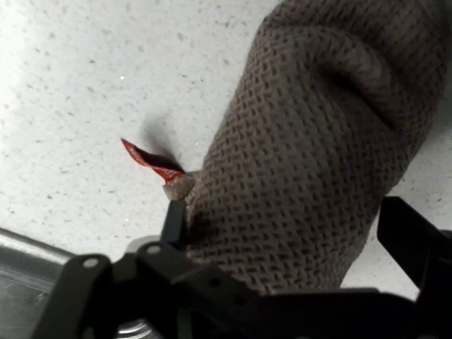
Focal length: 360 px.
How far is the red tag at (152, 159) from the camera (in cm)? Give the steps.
True size ~ 3.7 cm
Edge pixels: (122, 138), (176, 176)
Size in pixels = sqrt((176 - 122)**2 + (176 - 138)**2) = 66 px
Distance = focal length * true size / size in pixels = 360 * 3.7 / 66 = 20.2 cm
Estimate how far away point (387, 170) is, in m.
0.140
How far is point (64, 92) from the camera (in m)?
0.180
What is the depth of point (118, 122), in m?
0.190
